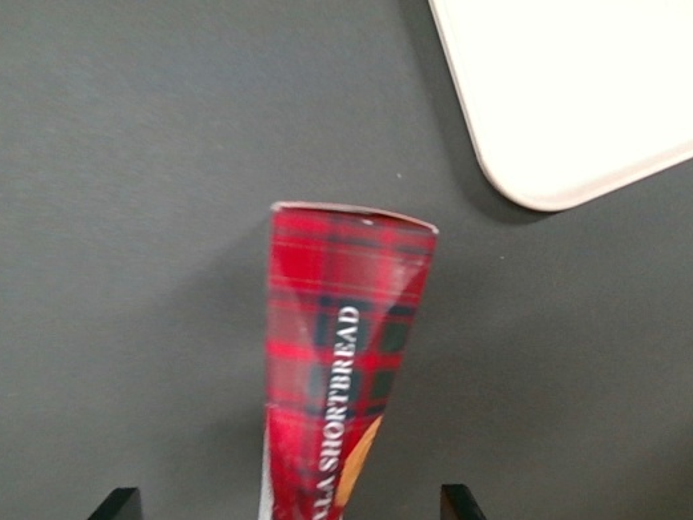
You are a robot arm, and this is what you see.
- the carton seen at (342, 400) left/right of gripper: right
